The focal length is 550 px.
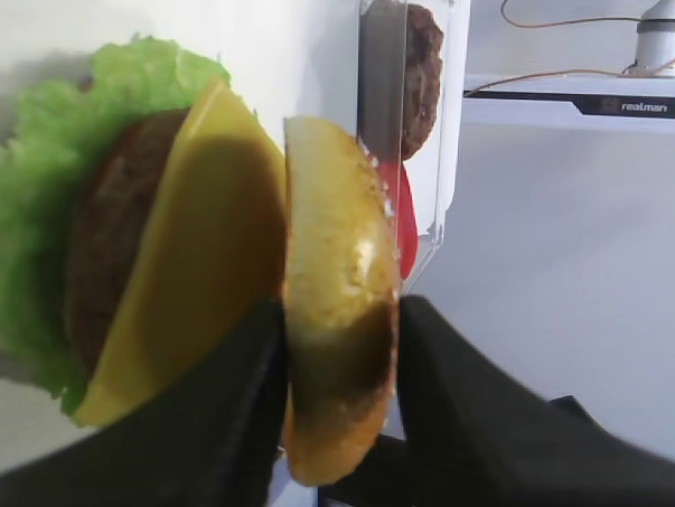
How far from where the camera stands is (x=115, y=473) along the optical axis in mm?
57

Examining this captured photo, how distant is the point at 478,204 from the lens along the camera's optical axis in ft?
5.851

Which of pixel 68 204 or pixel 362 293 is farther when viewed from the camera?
pixel 68 204

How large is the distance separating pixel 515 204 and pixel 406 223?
1496 mm

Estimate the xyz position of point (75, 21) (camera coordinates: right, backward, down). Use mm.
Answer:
(-73, -151, -64)

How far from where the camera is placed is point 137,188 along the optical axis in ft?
0.424

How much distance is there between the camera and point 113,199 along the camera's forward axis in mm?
129

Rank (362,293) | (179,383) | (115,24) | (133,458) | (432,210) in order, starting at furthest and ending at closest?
(432,210) > (115,24) > (362,293) > (179,383) > (133,458)

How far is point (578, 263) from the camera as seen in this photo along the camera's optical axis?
169.7 cm

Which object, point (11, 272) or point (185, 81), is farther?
point (185, 81)

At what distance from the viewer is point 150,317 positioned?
0.128 meters

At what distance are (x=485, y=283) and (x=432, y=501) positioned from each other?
181.3 cm

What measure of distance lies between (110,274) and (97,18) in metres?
0.082

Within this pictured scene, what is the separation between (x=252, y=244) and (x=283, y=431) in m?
0.051

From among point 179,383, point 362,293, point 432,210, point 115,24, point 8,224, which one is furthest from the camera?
point 432,210

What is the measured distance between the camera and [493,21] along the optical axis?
147.7cm

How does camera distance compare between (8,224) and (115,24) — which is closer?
(8,224)

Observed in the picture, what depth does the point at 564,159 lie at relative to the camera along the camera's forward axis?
1.640 metres

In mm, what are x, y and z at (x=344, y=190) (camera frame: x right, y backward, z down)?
(1, -115, -13)

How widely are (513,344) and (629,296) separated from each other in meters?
0.389

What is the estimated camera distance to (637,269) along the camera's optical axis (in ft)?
5.346

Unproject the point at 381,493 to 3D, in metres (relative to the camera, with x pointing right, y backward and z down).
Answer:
(0.039, -0.504, 0.214)
